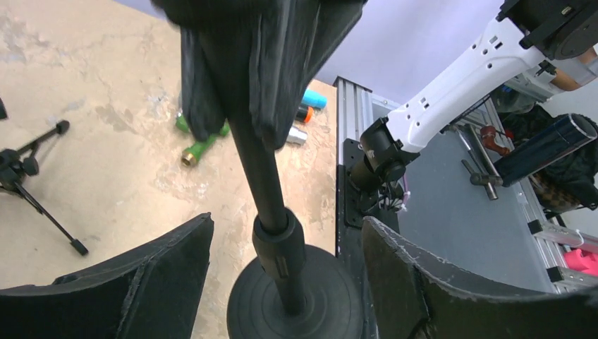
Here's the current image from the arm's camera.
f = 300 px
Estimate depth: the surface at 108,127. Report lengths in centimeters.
About 45.7 cm
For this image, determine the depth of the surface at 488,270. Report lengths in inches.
About 23.4 in
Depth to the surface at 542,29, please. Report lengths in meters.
About 0.316 m
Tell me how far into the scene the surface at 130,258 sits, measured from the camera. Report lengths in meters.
About 0.089 m
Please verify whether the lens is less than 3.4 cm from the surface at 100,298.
No
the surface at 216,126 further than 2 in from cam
Yes
